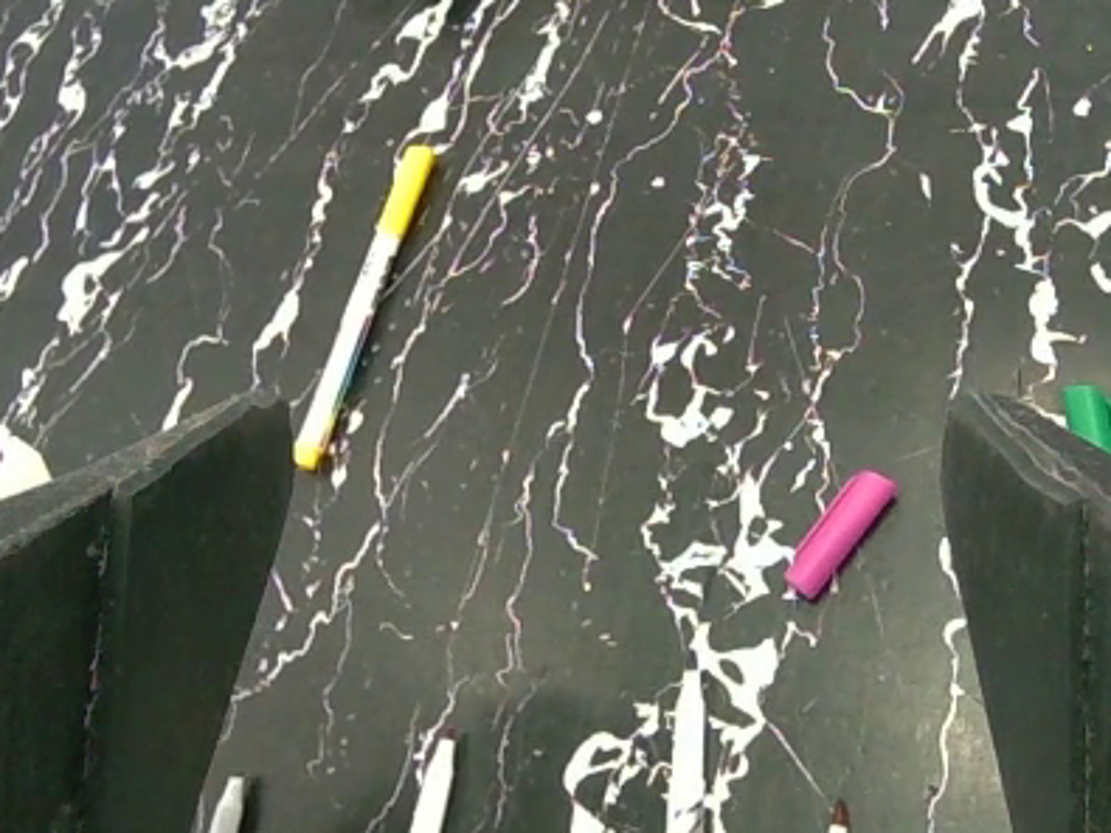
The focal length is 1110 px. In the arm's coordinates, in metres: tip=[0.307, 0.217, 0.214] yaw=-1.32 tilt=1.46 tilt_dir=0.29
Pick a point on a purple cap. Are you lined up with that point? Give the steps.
Purple cap: pixel (839, 536)
Where the gripper would land if it went straight down: (895, 707)
Error right in the image: about -0.009 m
Error up in the image: about 0.047 m
Image right, in the arm's axes = (cos(yaw), sin(yaw)) = (cos(-1.32), sin(-1.32)) = (0.248, -0.969)
Image up, in the arm's axes = (-sin(yaw), cos(yaw)) = (0.969, 0.248)
Move = error right * image right + error up * image up = -0.009 * (0.248, -0.969) + 0.047 * (0.969, 0.248) = (0.043, 0.020) m
New position = tip + move = (0.307, 0.217) + (0.043, 0.020) = (0.350, 0.237) m
Distance to move = sqrt(0.043^2 + 0.020^2) = 0.047 m
Lined up (within 0.02 m)? 0.047 >= 0.02, so no
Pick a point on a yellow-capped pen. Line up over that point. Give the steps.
Yellow-capped pen: pixel (369, 305)
Where the gripper would land if it went straight down: (895, 707)
Error right in the image: about -0.185 m
Error up in the image: about 0.165 m
Image right, in the arm's axes = (cos(yaw), sin(yaw)) = (cos(-1.32), sin(-1.32)) = (0.248, -0.969)
Image up, in the arm's axes = (-sin(yaw), cos(yaw)) = (0.969, 0.248)
Move = error right * image right + error up * image up = -0.185 * (0.248, -0.969) + 0.165 * (0.969, 0.248) = (0.114, 0.220) m
New position = tip + move = (0.307, 0.217) + (0.114, 0.220) = (0.421, 0.437) m
Distance to move = sqrt(0.114^2 + 0.220^2) = 0.248 m
Already lined up (within 0.02 m)? 0.248 >= 0.02, so no
